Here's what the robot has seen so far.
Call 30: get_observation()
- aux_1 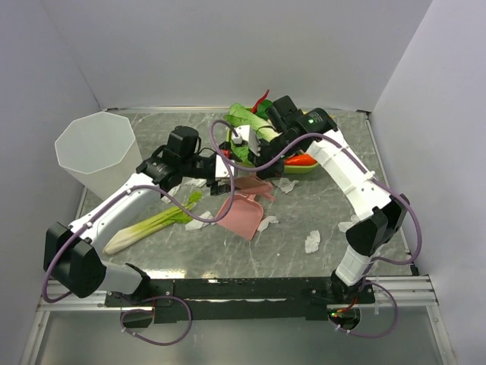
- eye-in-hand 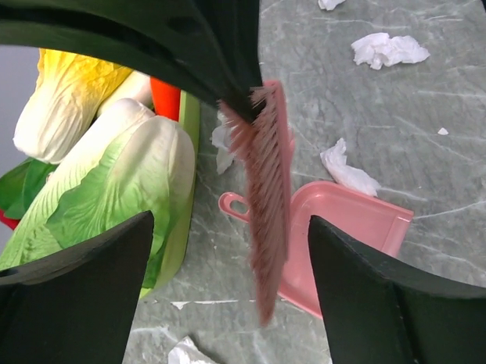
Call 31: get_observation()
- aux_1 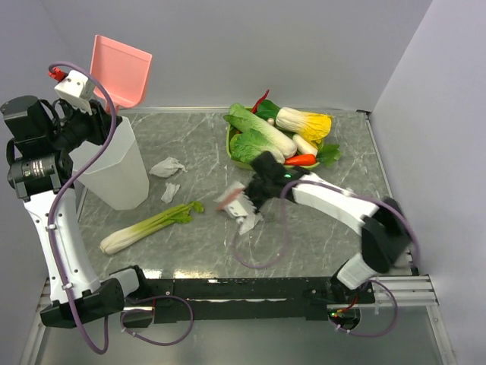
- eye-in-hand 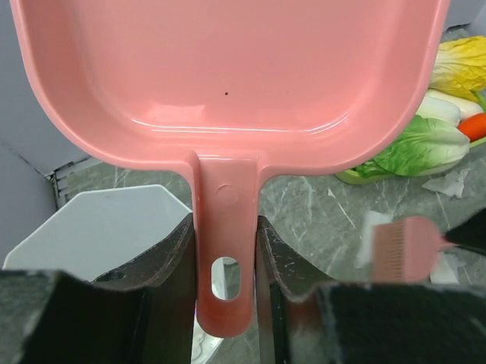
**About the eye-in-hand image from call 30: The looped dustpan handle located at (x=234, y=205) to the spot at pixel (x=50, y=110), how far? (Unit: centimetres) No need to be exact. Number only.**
27

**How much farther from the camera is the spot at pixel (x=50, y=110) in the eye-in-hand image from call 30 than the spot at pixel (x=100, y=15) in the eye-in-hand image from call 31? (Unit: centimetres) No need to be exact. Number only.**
27

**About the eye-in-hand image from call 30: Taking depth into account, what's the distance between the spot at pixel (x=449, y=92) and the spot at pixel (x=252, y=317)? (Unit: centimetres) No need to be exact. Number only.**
35

